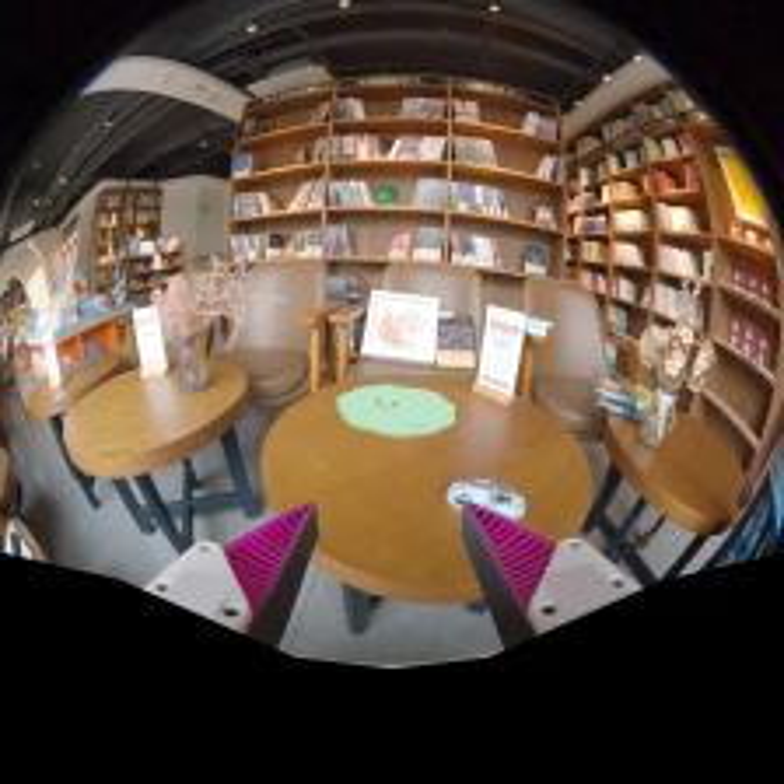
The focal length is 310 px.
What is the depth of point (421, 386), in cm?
76.5
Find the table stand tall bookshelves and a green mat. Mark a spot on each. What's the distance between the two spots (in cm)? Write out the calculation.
Table stand tall bookshelves: pixel (393, 183), depth ~ 201.6 cm
Green mat: pixel (397, 411), depth ~ 63.9 cm
Offset across the image ~ 167.6 cm
Depth offset = 201.6 - 63.9 = 137.7 cm
Total distance = sqrt(offset across the image**2 + depth offset**2) = sqrt(167.6**2 + 137.7**2) = 216.9 cm
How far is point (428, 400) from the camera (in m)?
0.692
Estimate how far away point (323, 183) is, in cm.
181.8
